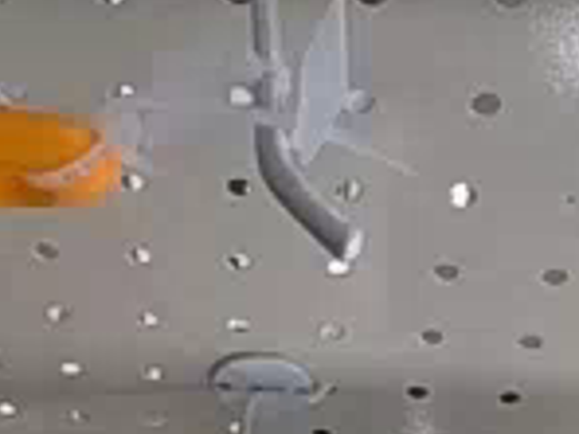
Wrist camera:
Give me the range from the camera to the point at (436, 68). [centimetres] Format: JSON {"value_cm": 20.3}
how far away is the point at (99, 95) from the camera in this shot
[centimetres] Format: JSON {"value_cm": 20.9}
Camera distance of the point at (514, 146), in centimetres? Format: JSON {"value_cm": 21.9}
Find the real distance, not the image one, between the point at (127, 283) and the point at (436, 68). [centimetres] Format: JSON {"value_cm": 11.3}
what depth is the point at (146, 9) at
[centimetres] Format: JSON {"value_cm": 19.2}
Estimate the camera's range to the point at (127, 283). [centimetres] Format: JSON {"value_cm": 25.7}
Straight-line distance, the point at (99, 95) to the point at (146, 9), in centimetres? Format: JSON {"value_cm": 2.8}
